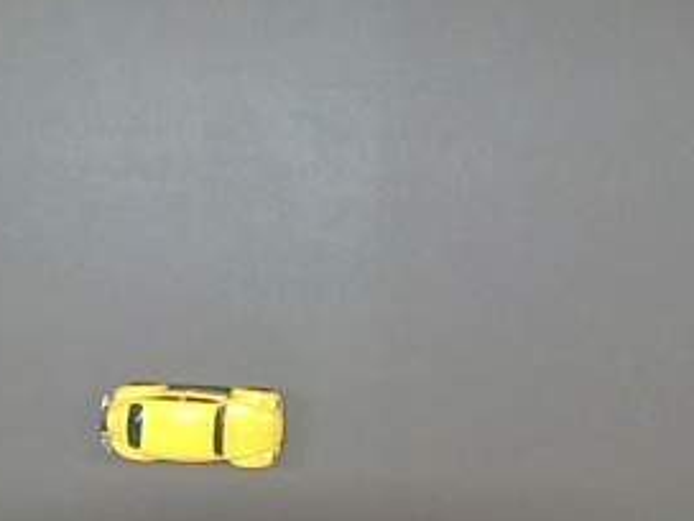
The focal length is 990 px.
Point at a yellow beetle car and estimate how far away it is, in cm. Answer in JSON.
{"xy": [154, 422], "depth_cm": 58.1}
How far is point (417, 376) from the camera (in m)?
0.62
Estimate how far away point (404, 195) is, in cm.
61.2
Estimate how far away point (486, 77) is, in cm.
60.9
